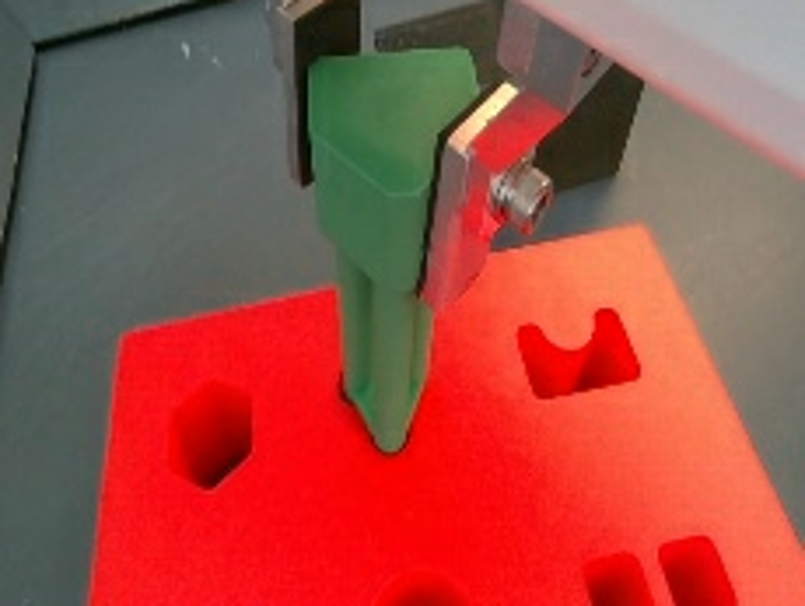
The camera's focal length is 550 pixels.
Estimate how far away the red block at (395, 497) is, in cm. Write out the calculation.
Actual size ≈ 23.3 cm
Edge pixels: (103, 497), (775, 497)
Size in pixels = 775 − 103 = 672 px
Depth = focal length × actual size / size in pixels = 550 × 23.3 / 672 = 19.1 cm
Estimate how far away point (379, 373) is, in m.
0.163
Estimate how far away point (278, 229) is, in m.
0.327
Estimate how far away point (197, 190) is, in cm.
35.0
